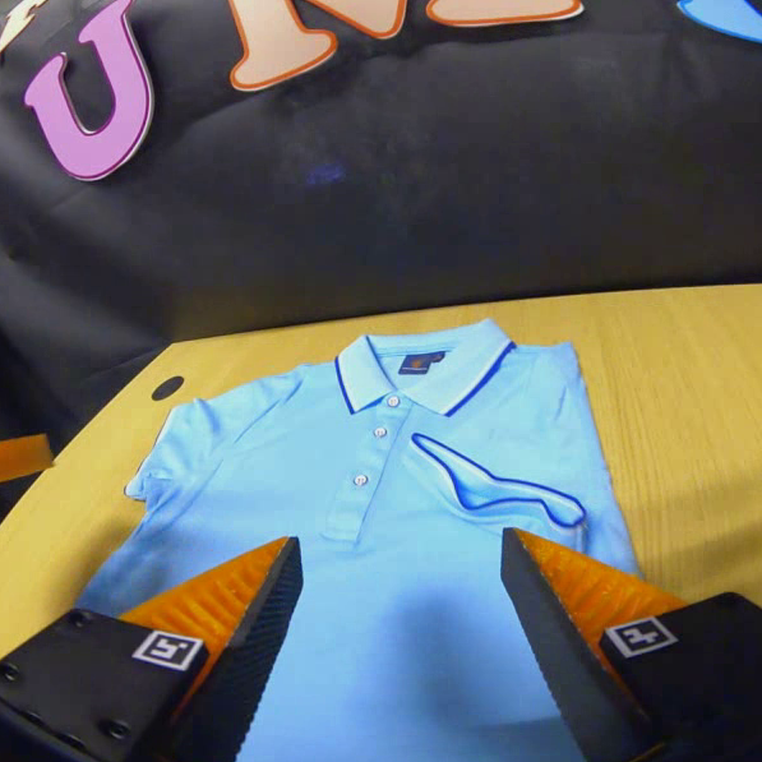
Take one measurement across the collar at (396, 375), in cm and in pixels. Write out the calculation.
True size ≈ 14.7 cm
Edges: (340, 383), (498, 363)
Apparent size = √((498 - 340)² + (383 - 363)²) = 159 px
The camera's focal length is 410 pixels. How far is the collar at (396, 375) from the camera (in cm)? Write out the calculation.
Distance from the camera = focal length × true size / apparent size = 410 × 14.7 / 159 = 37.9 cm
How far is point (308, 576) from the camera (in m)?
0.218
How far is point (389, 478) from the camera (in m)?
0.272
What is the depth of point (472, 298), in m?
0.435
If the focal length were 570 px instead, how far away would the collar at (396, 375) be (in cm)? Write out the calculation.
Distance from the camera = focal length × true size / apparent size = 570 × 14.7 / 159 = 52.7 cm
